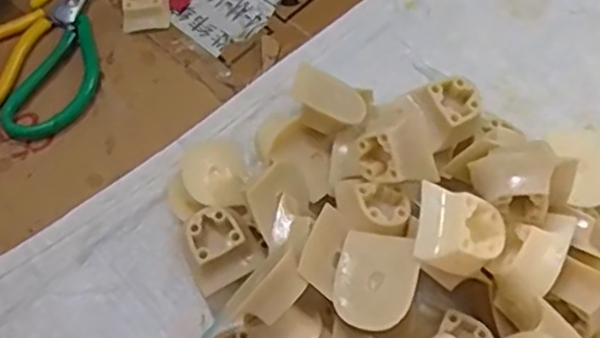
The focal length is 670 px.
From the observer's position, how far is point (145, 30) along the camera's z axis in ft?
1.648

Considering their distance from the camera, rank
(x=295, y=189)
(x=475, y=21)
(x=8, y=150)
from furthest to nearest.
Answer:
(x=475, y=21), (x=8, y=150), (x=295, y=189)

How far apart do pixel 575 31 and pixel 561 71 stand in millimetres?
40

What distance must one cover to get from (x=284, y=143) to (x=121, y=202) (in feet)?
0.373

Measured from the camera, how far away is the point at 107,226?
1.392 ft

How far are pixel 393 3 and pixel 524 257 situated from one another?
243mm

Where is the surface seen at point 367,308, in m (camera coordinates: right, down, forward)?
(0.033, 0.069, 0.342)

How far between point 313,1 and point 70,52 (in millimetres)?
190

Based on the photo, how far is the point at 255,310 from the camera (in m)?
0.326

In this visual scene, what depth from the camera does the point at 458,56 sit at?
49.9 cm

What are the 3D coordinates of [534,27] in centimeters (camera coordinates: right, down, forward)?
(17.5, -10.7, 51.5)

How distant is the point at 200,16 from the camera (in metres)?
0.510

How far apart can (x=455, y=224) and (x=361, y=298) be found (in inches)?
2.35

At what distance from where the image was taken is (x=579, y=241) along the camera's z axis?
0.359m

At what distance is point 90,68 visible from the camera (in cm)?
47.8

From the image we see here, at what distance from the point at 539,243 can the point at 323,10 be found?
0.251m

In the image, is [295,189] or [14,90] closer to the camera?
[295,189]

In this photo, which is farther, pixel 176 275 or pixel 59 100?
pixel 59 100

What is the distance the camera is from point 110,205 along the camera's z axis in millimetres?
429

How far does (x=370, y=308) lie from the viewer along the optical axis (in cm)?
34.1

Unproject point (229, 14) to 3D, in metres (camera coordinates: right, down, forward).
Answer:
(-0.056, -0.121, 0.513)

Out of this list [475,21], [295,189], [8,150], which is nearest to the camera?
[295,189]
